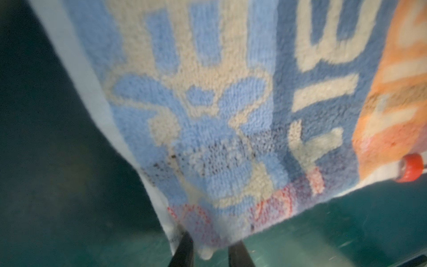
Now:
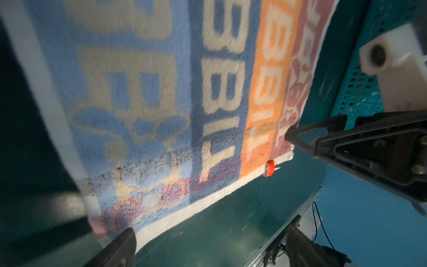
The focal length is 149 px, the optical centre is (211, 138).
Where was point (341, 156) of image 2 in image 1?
out of view
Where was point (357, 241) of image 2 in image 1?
out of view
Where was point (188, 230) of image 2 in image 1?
[261, 249]
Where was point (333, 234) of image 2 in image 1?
out of view
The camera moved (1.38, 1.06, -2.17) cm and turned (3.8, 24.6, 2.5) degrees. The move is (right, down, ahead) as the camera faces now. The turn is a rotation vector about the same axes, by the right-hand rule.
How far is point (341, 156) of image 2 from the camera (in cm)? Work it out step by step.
In image 1: out of view, so can't triangulate
Depth ≈ 14.7 cm
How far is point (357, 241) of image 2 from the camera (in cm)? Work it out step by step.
In image 1: out of view, so can't triangulate
Depth ≈ 50.8 cm
